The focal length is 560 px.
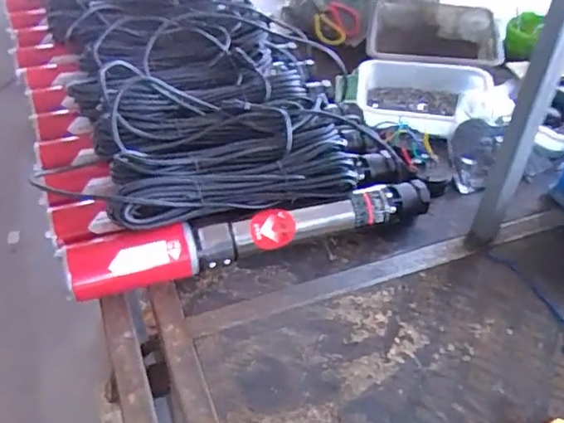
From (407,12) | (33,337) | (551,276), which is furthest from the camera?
(33,337)

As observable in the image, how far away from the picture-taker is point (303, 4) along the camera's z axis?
135.2cm

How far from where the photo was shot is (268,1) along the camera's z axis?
4.516 feet

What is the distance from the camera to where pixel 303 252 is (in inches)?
32.40

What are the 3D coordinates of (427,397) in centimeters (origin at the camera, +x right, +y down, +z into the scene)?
(17.5, 22.4, 67.4)

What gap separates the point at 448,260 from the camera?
33.24 inches

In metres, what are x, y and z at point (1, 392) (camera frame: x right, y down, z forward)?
(-0.887, 0.573, 1.771)

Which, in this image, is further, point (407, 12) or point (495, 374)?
point (407, 12)

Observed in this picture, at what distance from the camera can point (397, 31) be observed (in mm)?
1246

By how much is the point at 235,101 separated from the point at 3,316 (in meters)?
1.440

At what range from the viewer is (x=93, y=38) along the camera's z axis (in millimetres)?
1037

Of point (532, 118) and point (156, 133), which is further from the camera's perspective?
point (156, 133)

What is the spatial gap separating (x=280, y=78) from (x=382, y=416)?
0.589 metres

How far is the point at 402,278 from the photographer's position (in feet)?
2.644

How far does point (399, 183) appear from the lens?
0.874 m

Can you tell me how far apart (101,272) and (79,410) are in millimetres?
1239

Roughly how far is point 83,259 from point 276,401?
0.299 meters

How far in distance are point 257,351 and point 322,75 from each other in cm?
57.6

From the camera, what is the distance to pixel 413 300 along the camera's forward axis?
778 mm

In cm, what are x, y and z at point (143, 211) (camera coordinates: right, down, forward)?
(-18.3, -0.1, 73.7)

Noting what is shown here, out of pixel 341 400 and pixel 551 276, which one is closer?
pixel 341 400

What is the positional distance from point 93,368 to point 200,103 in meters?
1.269

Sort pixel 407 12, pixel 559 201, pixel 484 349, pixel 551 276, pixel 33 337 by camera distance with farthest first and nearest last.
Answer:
pixel 33 337
pixel 407 12
pixel 559 201
pixel 551 276
pixel 484 349
